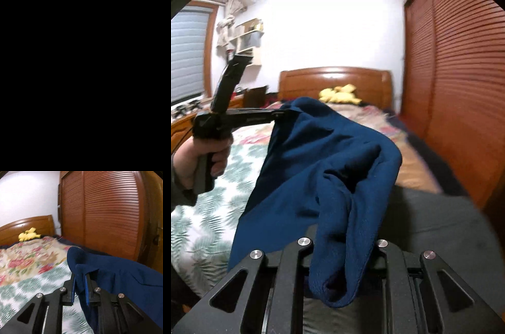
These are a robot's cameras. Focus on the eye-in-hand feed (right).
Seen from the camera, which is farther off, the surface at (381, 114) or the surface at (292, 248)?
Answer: The surface at (381, 114).
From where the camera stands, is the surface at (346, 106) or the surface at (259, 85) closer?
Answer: The surface at (346, 106).
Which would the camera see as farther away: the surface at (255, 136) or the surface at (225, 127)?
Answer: The surface at (255, 136).
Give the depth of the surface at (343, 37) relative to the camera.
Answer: 1.5 meters.
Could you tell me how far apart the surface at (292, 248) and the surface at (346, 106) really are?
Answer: 1.7 meters.
